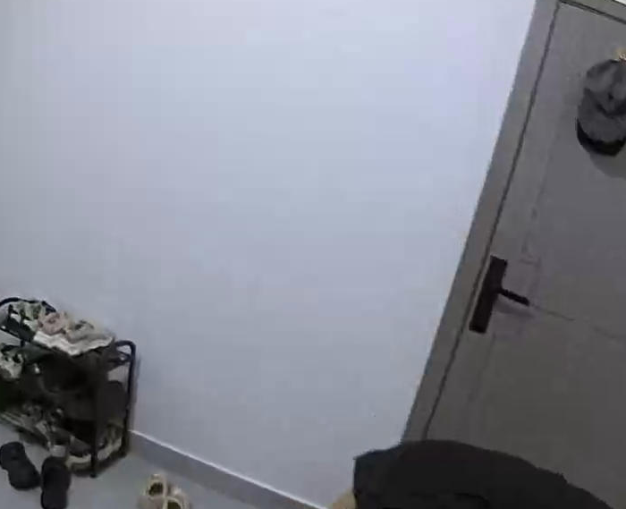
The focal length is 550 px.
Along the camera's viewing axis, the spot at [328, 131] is 6 feet out.
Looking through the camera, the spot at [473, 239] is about 5 feet away.
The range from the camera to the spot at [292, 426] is 6 feet.
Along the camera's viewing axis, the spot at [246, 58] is 6 feet out.
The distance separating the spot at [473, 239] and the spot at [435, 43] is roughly 2 feet.
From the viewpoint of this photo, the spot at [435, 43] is 5 feet away.
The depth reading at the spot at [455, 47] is 5 feet.
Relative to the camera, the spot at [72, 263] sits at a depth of 7 feet.
